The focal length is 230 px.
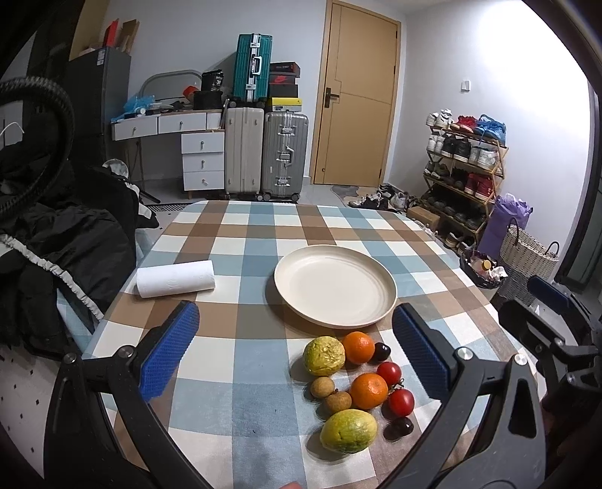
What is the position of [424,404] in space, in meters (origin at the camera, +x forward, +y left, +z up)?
(0.186, -0.154, -0.200)

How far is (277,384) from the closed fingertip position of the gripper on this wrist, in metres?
0.16

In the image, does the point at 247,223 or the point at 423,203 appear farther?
the point at 423,203

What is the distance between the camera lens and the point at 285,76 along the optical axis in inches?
62.93

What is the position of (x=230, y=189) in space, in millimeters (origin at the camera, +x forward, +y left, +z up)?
(1826, 524, 376)

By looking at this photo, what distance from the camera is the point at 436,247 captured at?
538 mm

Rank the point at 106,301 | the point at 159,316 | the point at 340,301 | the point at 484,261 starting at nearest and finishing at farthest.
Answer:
the point at 159,316 < the point at 340,301 < the point at 106,301 < the point at 484,261

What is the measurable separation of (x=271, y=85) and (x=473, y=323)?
1.96 meters

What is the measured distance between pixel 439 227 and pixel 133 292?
189.7 cm

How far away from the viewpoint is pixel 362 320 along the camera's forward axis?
30.9cm

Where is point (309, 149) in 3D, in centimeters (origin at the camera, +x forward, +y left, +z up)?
(229.1, -14.8, 89.0)

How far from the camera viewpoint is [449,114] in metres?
1.33

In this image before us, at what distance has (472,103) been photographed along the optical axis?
4.125ft

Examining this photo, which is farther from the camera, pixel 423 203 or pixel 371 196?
pixel 371 196

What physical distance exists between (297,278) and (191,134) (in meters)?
1.63

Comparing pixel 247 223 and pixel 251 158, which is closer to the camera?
pixel 247 223

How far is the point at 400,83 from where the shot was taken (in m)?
2.05

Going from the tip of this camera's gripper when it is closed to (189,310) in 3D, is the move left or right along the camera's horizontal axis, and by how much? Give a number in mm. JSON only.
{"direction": "left", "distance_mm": 51}

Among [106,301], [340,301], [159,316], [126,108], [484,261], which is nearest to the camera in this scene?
[159,316]

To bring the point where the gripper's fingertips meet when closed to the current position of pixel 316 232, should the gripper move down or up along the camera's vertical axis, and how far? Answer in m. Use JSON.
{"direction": "up", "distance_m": 0.042}

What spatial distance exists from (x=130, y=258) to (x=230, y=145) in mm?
1336

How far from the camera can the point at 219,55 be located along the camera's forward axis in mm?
1580

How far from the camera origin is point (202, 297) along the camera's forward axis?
324 millimetres

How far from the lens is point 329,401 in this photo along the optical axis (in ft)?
0.60

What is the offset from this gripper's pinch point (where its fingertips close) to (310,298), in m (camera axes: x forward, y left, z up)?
(0.216, -0.024, -0.061)

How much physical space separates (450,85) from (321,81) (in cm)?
128.9

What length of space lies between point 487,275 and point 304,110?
2087 mm
